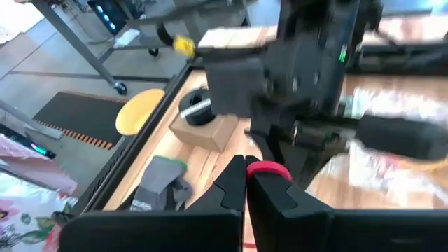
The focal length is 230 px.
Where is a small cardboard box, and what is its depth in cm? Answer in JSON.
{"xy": [208, 136], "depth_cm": 39.4}
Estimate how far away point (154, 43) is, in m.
1.804
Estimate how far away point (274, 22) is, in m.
2.133
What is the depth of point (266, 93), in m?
0.117
